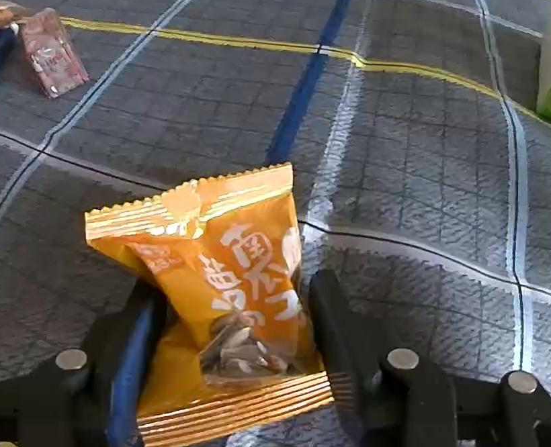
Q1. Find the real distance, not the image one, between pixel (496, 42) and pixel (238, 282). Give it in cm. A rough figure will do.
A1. 24cm

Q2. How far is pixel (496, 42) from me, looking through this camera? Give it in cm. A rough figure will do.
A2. 23cm

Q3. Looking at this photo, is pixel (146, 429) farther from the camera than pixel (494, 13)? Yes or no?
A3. No

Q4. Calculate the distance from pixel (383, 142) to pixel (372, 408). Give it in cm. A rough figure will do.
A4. 12cm

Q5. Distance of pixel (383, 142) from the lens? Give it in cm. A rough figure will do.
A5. 17cm

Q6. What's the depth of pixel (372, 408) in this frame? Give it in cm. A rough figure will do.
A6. 7cm

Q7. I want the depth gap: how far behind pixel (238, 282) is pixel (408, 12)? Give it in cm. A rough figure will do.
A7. 14cm

